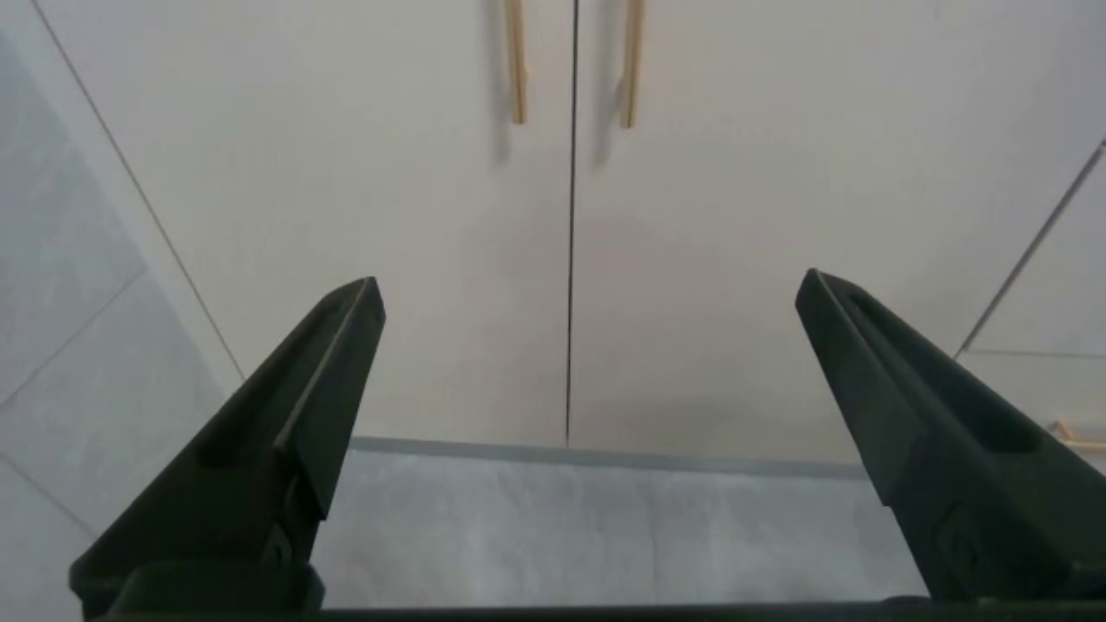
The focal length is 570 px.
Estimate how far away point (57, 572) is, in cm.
50.3
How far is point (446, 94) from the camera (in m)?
0.414
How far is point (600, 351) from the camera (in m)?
0.584
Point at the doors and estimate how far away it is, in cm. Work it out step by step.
Location: (778, 208)
Endpoints: (578, 225), (1036, 233)
Size in pixels = sqrt((1036 - 578)^2 + (233 - 225)^2) = 458 px
True size: about 38.1 cm
Distance = focal length * true size / size in pixels = 570 * 38.1 / 458 = 47.4 cm
